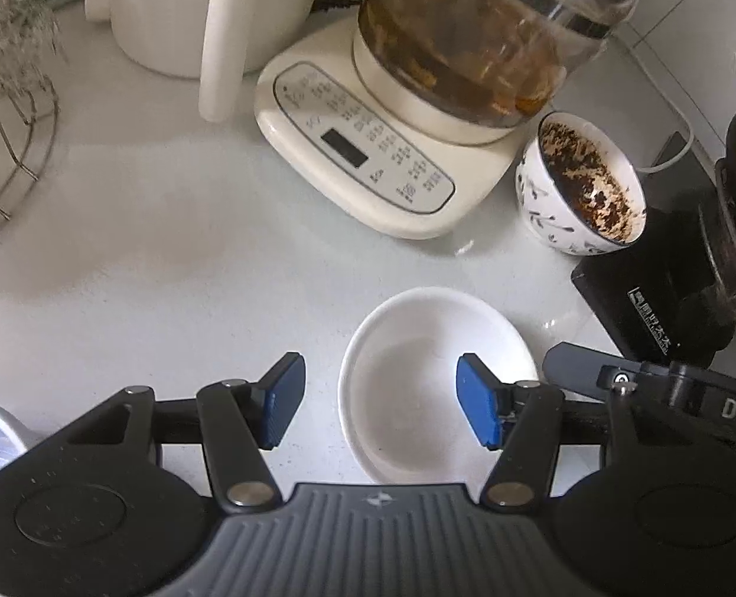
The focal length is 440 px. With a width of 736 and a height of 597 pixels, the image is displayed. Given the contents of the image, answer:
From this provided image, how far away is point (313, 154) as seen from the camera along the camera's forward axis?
0.25m

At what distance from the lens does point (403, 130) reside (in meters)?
0.28

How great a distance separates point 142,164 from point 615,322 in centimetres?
37.9

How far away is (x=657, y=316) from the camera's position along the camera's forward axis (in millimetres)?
356

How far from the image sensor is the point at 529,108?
260 mm

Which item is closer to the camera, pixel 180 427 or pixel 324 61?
pixel 180 427

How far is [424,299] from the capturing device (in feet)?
0.73

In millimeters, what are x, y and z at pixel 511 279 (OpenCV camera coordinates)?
(107, -13, 318)

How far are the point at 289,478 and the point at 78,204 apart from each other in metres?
0.20

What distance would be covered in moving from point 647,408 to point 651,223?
41.4 cm

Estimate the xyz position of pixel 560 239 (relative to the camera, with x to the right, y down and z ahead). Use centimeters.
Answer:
(14.2, -4.1, 30.2)

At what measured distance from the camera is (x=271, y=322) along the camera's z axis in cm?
24.8

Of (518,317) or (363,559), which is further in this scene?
(518,317)

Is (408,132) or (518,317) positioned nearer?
(408,132)

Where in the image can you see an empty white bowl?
(430,380)

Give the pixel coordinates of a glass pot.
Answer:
(442, 85)

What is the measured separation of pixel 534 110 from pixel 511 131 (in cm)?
4.7

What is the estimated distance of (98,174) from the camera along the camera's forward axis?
233 mm

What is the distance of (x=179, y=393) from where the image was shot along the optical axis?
217 millimetres

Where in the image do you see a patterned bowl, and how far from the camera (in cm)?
(584,185), 35.5 cm
